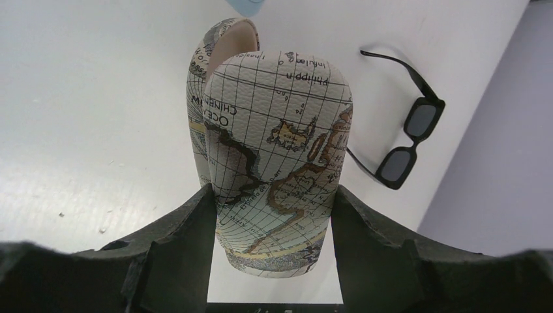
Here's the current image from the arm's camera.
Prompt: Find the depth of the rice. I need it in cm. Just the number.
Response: Not in view.

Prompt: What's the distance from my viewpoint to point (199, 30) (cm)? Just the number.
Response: 24.0

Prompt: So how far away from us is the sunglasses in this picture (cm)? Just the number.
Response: 40.6

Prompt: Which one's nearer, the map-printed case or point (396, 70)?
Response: map-printed case

